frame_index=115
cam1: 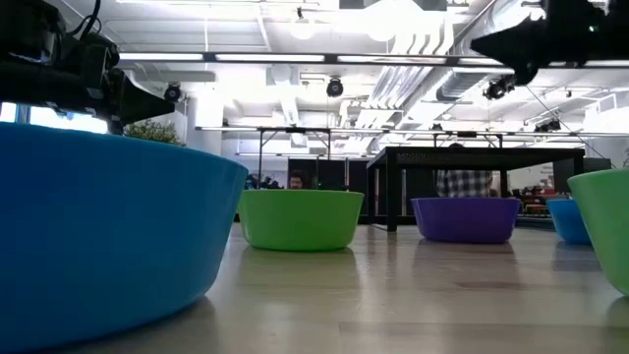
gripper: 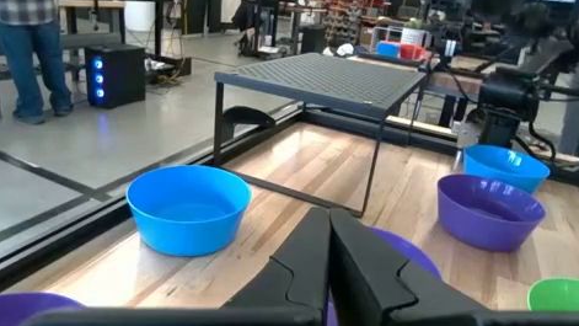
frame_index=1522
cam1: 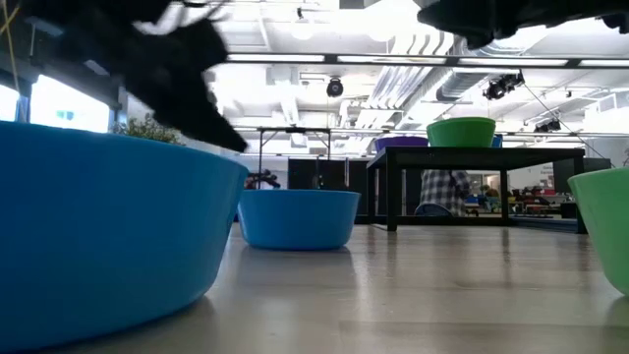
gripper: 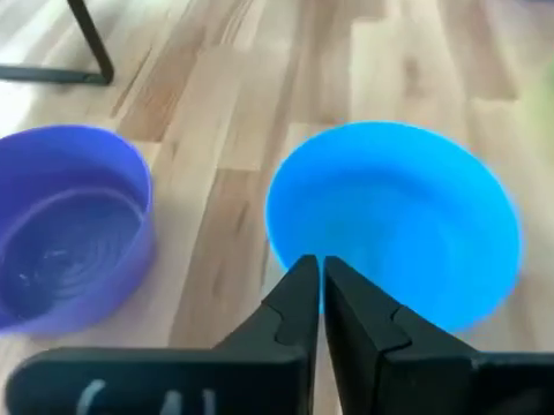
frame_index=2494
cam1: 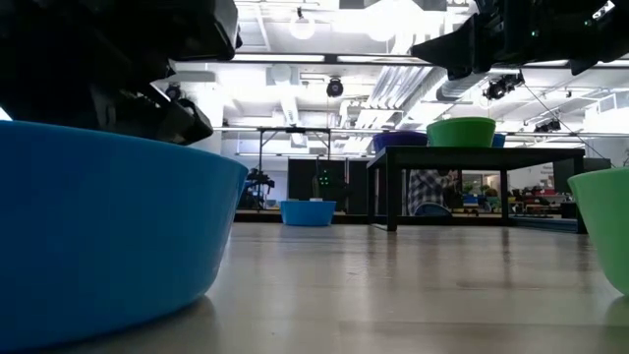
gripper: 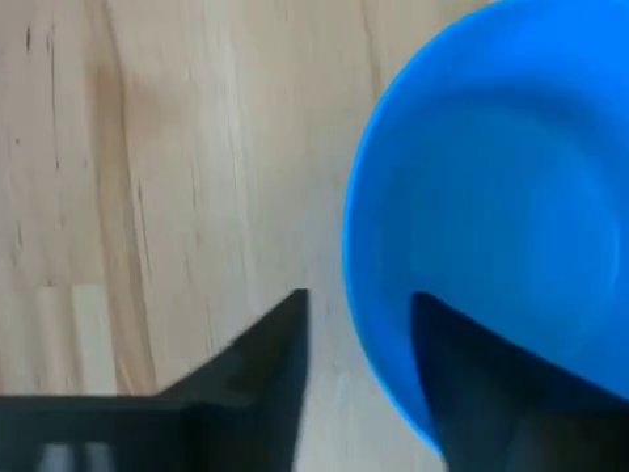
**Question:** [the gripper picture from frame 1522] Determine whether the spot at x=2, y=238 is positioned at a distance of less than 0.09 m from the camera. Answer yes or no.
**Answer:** no

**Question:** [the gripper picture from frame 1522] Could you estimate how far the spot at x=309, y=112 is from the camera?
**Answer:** 0.274 m

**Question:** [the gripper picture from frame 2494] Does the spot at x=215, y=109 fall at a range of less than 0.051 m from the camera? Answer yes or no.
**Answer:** no

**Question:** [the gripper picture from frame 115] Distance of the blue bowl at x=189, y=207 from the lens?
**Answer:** 0.430 m

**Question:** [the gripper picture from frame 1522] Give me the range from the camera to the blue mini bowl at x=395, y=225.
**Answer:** 0.210 m

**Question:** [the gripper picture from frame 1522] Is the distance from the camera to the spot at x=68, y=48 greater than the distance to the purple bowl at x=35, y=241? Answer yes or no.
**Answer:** yes

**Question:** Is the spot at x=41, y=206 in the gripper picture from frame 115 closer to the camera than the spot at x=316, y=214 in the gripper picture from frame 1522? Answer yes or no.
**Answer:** no

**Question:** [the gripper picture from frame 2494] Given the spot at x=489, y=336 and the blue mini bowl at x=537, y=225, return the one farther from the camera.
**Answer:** the blue mini bowl at x=537, y=225

